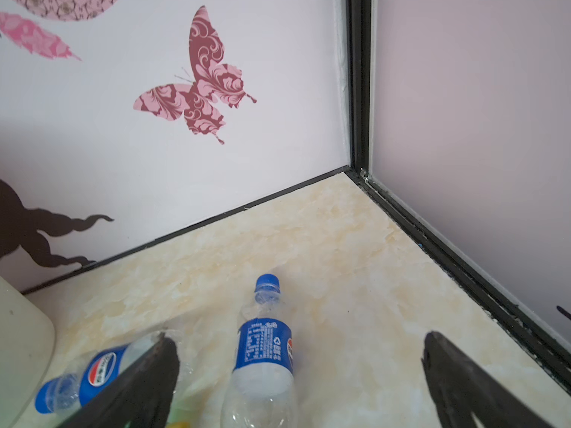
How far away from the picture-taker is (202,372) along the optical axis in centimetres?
29.3

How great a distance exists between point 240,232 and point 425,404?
1.068 feet

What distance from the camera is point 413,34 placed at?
0.310 metres

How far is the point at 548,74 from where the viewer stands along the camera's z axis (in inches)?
7.79

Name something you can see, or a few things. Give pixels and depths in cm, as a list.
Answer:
- blue-capped bottle [263,352]: 23.5 cm

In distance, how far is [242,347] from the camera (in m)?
0.247

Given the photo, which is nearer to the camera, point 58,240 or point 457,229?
point 457,229

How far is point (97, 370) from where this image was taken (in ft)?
0.848

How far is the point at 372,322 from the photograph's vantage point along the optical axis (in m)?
0.289

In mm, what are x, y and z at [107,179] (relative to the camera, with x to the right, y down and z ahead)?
(-293, -55, 437)

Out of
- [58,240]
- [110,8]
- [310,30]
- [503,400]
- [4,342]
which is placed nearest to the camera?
[503,400]

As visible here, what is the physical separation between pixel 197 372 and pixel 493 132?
40.8 cm

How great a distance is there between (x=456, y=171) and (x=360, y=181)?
19.7cm

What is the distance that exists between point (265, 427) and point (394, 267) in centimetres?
22.4

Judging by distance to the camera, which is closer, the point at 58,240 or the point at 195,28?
the point at 195,28

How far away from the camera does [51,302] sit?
41.8 centimetres

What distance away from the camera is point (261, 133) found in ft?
1.566

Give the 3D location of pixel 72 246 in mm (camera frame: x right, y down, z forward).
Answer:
(-374, 53, 472)
